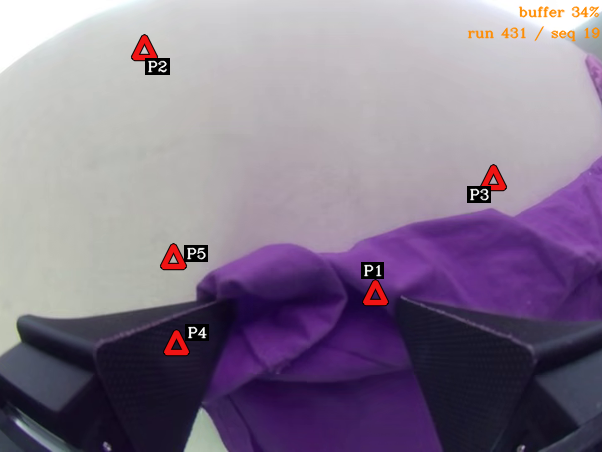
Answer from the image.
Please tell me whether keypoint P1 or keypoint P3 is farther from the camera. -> keypoint P3
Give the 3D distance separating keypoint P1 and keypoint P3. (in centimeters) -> roughly 13.6 cm
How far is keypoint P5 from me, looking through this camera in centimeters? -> roughly 12.8 cm
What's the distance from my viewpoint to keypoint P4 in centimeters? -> roughly 6.9 cm
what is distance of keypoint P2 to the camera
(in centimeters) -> roughly 13.6 cm
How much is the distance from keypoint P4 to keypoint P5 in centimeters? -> roughly 6.7 cm
